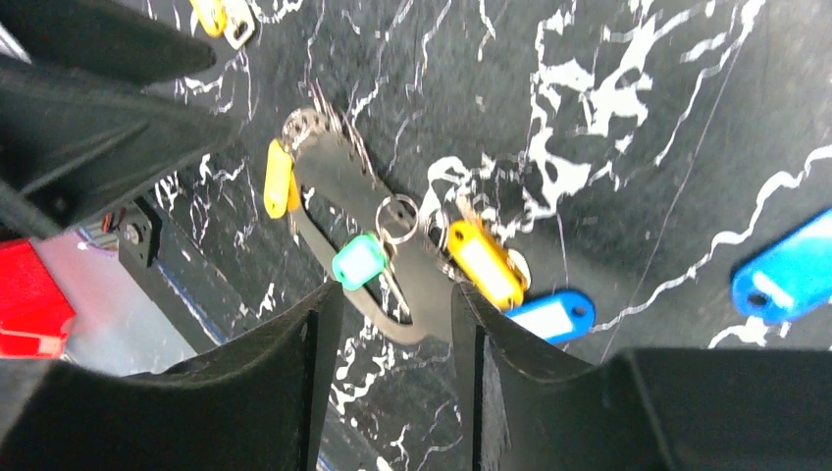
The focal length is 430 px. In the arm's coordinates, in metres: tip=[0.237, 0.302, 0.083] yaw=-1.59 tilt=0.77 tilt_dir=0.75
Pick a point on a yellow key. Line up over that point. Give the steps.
Yellow key: at (481, 257)
Spot straight below the gripper: (472, 240)
Error right in the image ≈ 0.005 m
Error up in the image ≈ -0.008 m
Image right, in the arm's axes = (cos(yaw), sin(yaw)) = (cos(-1.59), sin(-1.59)) = (-0.019, -1.000)
Image up, in the arm's axes = (-sin(yaw), cos(yaw)) = (1.000, -0.019)
Move = error right × image right + error up × image up = 0.005 × (-0.019, -1.000) + (-0.008) × (1.000, -0.019) = (-0.008, -0.005) m
Target = tip + move = (0.237, 0.302) + (-0.008, -0.005) = (0.229, 0.297) m
Distance to move = √((-0.008)² + (-0.005)²) = 0.009 m
Lined up already (within 0.02 m)? 0.009 < 0.02, so yes
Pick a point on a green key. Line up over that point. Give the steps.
Green key: at (359, 262)
Spot straight below the gripper: (472, 240)
Error right in the image ≈ -0.068 m
Error up in the image ≈ -0.026 m
Image right, in the arm's axes = (cos(yaw), sin(yaw)) = (cos(-1.59), sin(-1.59)) = (-0.019, -1.000)
Image up, in the arm's axes = (-sin(yaw), cos(yaw)) = (1.000, -0.019)
Move = error right × image right + error up × image up = -0.068 × (-0.019, -1.000) + (-0.026) × (1.000, -0.019) = (-0.025, 0.068) m
Target = tip + move = (0.237, 0.302) + (-0.025, 0.068) = (0.212, 0.370) m
Distance to move = √((-0.025)² + 0.068²) = 0.072 m
Lined up already (within 0.02 m)? 0.072 ≥ 0.02, so no
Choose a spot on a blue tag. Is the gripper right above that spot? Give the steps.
Blue tag: at (558, 316)
Spot straight below the gripper: (472, 240)
Error right in the image ≈ 0.042 m
Error up in the image ≈ -0.029 m
Image right, in the arm's axes = (cos(yaw), sin(yaw)) = (cos(-1.59), sin(-1.59)) = (-0.019, -1.000)
Image up, in the arm's axes = (-sin(yaw), cos(yaw)) = (1.000, -0.019)
Move = error right × image right + error up × image up = 0.042 × (-0.019, -1.000) + (-0.029) × (1.000, -0.019) = (-0.030, -0.041) m
Target = tip + move = (0.237, 0.302) + (-0.030, -0.041) = (0.207, 0.261) m
Distance to move = √((-0.030)² + (-0.041)²) = 0.051 m
Lined up (within 0.02 m)? 0.051 ≥ 0.02, so no
